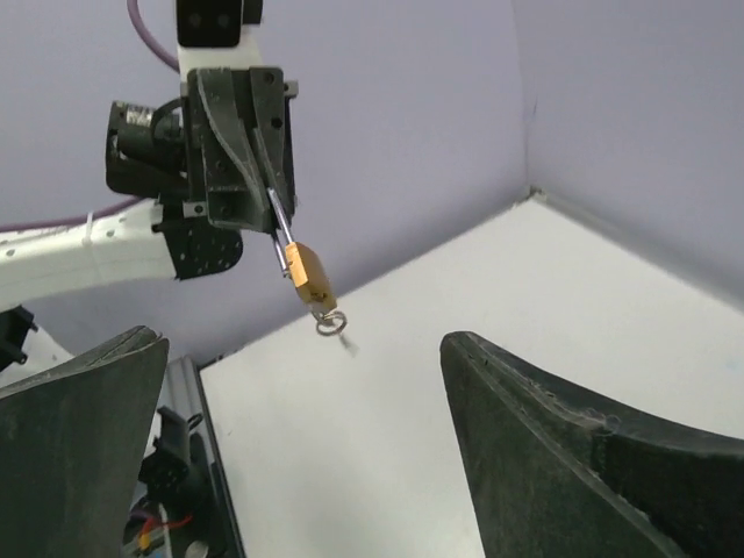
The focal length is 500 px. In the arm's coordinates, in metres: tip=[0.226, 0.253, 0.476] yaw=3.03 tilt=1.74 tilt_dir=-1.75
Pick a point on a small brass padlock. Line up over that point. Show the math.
Small brass padlock: pixel (309, 274)
Spot straight below the gripper: below the image
Offset right in the image ≈ -0.012 m
Offset up in the image ≈ 0.077 m
Image right, in the arm's axes = (cos(yaw), sin(yaw)) = (cos(3.03), sin(3.03)) = (-0.994, 0.111)
Image up, in the arm's axes = (-sin(yaw), cos(yaw)) = (-0.111, -0.994)
Move = offset right × image right + offset up × image up = -0.012 × (-0.994, 0.111) + 0.077 × (-0.111, -0.994) = (0.003, -0.078) m
New position = tip + move = (0.226, 0.253) + (0.003, -0.078) = (0.229, 0.175) m
Distance to move = √(0.003² + (-0.078)²) = 0.078 m
Lined up before the move (within 0.02 m)? 0.078 ≥ 0.02, so no
